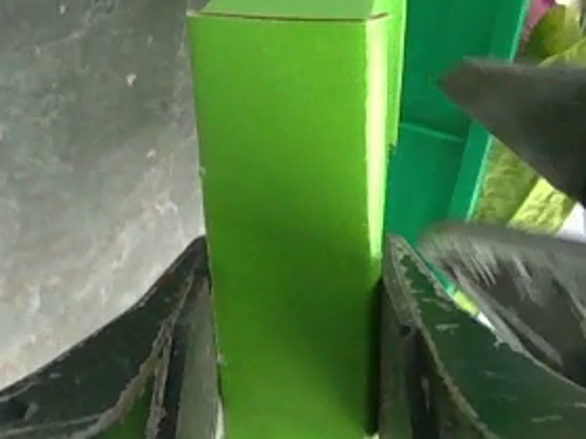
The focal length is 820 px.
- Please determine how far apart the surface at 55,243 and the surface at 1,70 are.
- Just about 49 millimeters.
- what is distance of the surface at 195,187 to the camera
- 245 millimeters.
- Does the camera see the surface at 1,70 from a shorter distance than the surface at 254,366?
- no
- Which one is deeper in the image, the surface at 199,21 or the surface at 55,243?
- The surface at 55,243 is further.
